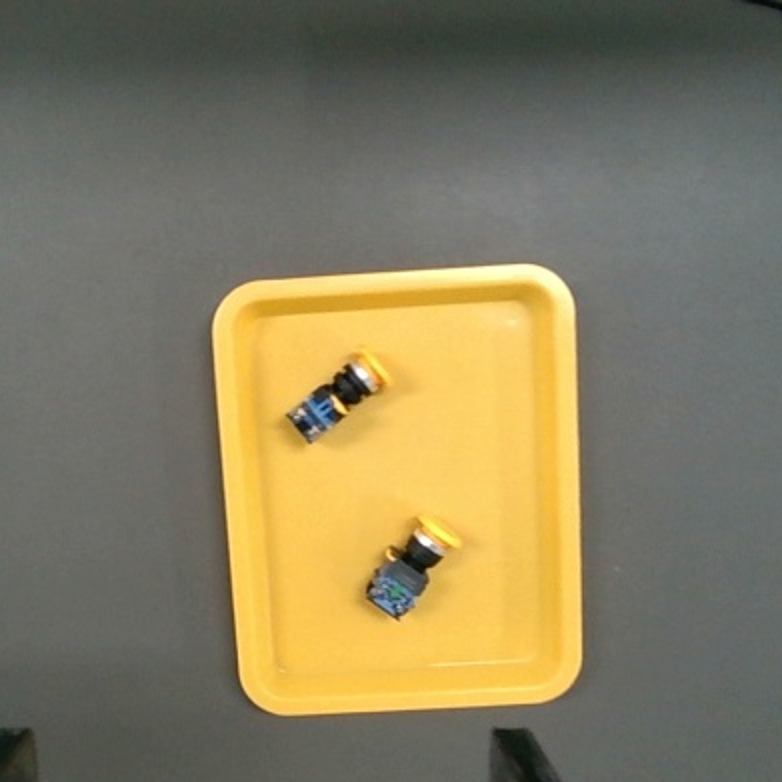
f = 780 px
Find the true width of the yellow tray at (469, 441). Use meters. 0.265 m
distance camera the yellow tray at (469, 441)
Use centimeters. 60.3 cm
